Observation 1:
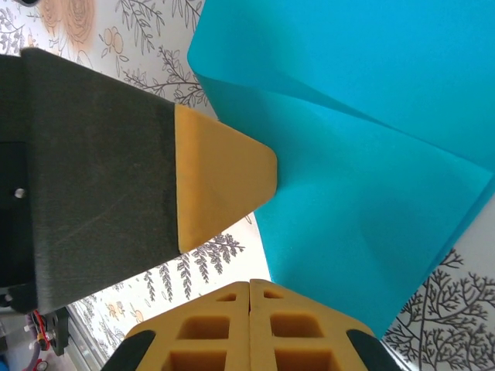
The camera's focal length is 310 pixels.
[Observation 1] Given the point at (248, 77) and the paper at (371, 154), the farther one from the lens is the point at (248, 77).
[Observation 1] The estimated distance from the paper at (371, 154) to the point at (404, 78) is 1.9 cm.
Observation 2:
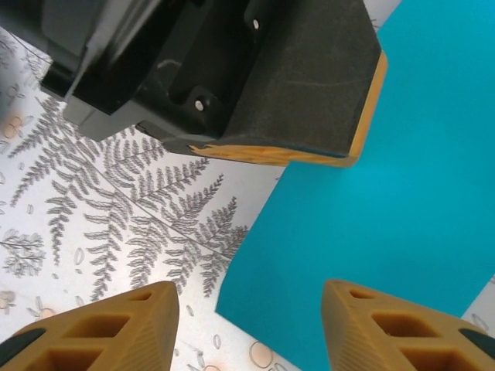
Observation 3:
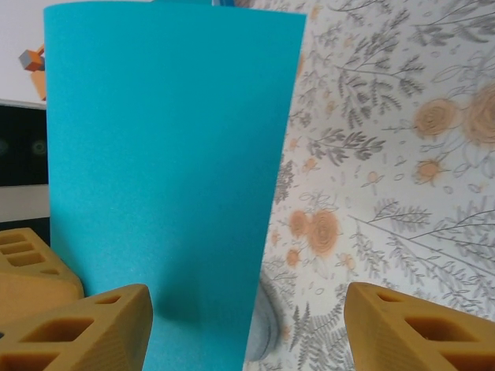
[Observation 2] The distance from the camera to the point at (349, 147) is 8.5 cm.
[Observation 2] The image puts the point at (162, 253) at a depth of 14.9 cm.
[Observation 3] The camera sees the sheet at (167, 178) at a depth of 9.4 cm.
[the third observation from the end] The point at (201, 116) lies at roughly 7.2 cm from the camera.
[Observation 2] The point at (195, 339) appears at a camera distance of 14.0 cm.
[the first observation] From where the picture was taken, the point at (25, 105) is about 6.6 cm away.
